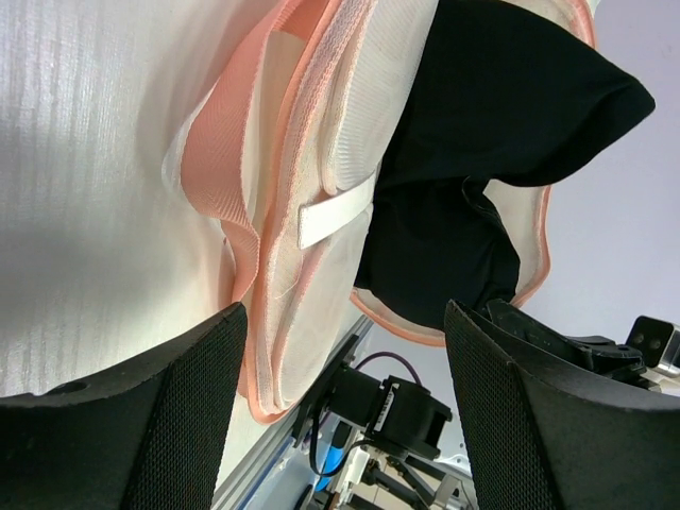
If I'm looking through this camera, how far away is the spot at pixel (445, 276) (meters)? 0.340 meters
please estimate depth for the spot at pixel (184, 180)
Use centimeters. 13.2 centimeters
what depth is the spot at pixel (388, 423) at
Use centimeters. 48.8 centimeters
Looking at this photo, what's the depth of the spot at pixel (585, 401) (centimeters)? 6.1 centimeters
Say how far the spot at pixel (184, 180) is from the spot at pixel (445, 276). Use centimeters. 25.0 centimeters
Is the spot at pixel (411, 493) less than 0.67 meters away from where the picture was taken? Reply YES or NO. NO
